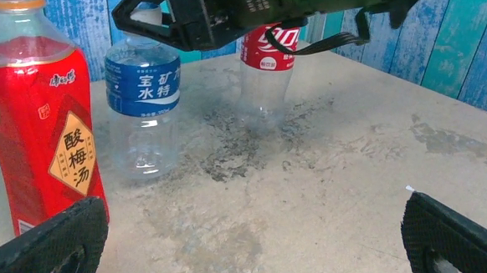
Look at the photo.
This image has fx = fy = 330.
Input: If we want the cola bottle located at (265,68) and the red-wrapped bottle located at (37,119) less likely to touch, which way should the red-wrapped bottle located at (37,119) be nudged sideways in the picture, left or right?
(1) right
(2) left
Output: 2
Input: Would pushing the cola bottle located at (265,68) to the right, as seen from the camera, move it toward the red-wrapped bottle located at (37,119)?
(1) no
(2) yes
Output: 1
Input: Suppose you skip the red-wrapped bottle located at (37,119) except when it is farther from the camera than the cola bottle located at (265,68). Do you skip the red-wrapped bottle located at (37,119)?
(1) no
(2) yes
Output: 2
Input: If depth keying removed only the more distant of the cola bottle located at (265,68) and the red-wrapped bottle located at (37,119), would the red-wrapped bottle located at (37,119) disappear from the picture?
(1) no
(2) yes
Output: 1
